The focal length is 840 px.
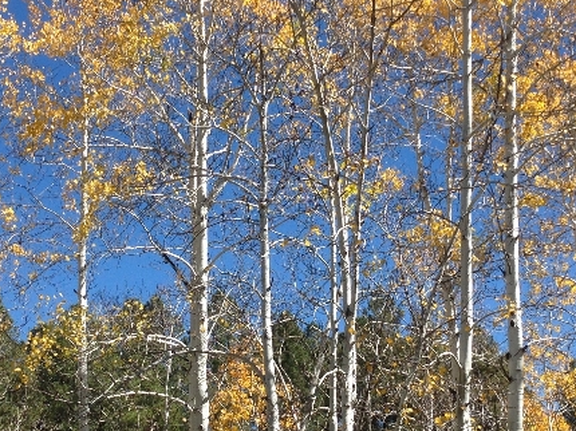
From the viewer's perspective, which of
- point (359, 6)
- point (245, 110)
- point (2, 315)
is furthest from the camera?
point (2, 315)

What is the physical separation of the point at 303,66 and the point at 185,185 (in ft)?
5.82

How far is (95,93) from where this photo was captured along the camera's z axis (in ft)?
35.0

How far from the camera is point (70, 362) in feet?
34.9

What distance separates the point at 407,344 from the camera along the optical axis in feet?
20.1

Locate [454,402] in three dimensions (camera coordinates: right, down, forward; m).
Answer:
(1.27, 1.42, 6.38)

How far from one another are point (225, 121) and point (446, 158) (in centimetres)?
224

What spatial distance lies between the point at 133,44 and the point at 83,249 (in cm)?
307

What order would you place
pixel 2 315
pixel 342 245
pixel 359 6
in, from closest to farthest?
1. pixel 342 245
2. pixel 359 6
3. pixel 2 315

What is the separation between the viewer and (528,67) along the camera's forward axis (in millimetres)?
7729

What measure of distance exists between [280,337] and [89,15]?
22.0ft

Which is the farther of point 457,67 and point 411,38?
point 411,38

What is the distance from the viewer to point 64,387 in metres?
14.3

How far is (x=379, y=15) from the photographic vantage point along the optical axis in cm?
873

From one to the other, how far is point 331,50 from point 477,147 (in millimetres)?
1426

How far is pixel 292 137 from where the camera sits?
6.41 meters

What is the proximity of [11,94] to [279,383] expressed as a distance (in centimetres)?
501

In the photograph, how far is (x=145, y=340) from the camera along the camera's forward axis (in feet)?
26.8

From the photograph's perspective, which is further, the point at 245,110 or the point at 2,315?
the point at 2,315

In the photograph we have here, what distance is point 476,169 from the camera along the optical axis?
19.6 feet

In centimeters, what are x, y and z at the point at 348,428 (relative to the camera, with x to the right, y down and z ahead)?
(39, 133, 530)

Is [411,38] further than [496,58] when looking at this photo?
Yes

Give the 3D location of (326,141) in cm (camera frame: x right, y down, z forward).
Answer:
(29, -55, 620)
